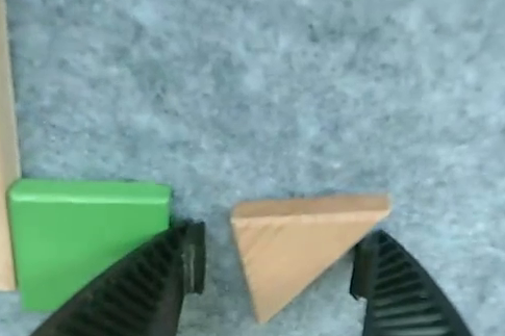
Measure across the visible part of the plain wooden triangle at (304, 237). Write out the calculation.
True span ≈ 2.2 cm
Endpoints: (271, 199), (330, 266)
Span in the image = √((330 - 271)² + (266 - 199)²) = 89 px
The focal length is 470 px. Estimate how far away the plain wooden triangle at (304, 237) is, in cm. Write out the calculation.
Depth = focal length × true span / span in the image = 470 × 2.2 / 89 = 11.6 cm
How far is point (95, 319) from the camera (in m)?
0.086
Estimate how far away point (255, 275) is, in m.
0.114
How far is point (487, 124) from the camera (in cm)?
10.1
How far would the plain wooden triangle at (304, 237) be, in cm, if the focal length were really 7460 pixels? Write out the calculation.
Depth = focal length × true span / span in the image = 7460 × 2.2 / 89 = 184.4 cm
